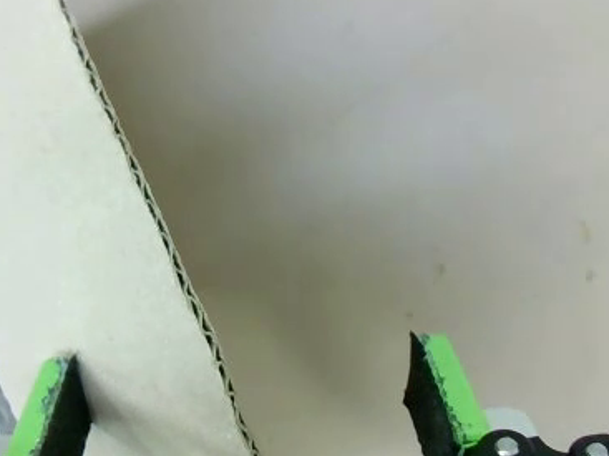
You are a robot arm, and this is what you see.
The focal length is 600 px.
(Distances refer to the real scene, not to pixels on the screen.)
Input: Determine the distance from pixel (236, 339) to pixel (485, 403). Answer in a sentence.
Output: They're about 5.1 inches apart.
Input: Pixel (88, 37) — depth? Tell me briefly.
Output: Roughly 10.4 inches.
Input: What's the camera's distance to pixel (236, 339)? Tell me briefly.
Output: Close to 11.1 inches.
Input: distance camera pixel (271, 236)
Tell me briefly.
Output: 10.9 inches.
Input: Taking depth into account, what's the distance between pixel (286, 373) and pixel (332, 251)? Answer in a sentence.
Output: It's about 2.5 inches.
Input: Report the depth value at pixel (485, 403). Tell me briefly.
Output: Looks like 11.3 inches.
Input: What is the Euclidean distance between pixel (271, 236) and pixel (88, 37)? Tell me briefly.
Output: Just about 5.1 inches.
